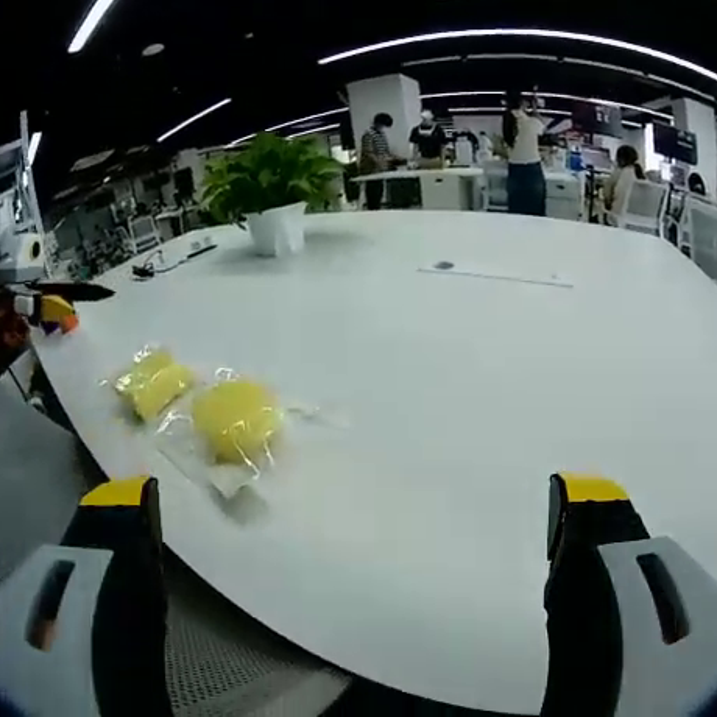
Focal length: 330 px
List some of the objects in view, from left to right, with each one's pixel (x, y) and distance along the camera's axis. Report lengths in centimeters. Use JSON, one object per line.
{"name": "gray mesh chair", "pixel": [144, 231], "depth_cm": 447.0}
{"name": "yellow plastic-wrapped item", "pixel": [155, 379], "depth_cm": 33.0}
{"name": "computer monitor", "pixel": [184, 180], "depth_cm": 470.5}
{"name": "yellow plastic-wrapped item", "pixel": [239, 420], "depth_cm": 26.6}
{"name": "green potted plant", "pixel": [268, 184], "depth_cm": 70.4}
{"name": "computer monitor", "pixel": [348, 139], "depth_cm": 523.7}
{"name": "white cabinet", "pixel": [443, 190], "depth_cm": 285.1}
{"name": "white cabinet", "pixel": [563, 189], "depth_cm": 229.5}
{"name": "computer monitor", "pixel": [596, 158], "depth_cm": 213.3}

